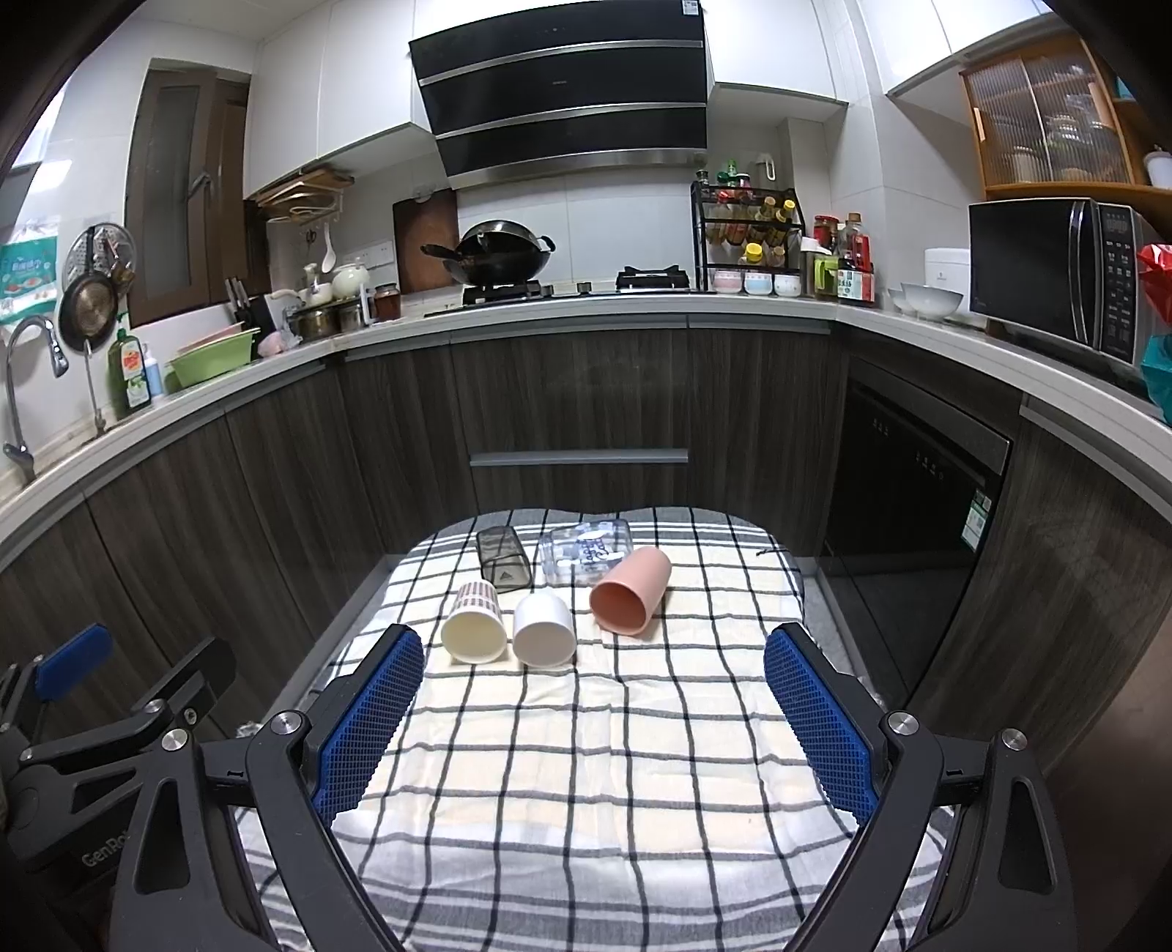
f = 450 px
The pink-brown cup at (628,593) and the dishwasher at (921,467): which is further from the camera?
dishwasher
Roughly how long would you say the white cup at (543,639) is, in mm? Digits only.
88
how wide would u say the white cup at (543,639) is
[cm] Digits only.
6.3
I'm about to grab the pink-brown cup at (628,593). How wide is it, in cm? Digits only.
6.7
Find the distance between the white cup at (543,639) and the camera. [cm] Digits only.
46.1
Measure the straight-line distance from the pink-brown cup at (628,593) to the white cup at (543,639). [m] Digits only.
0.125
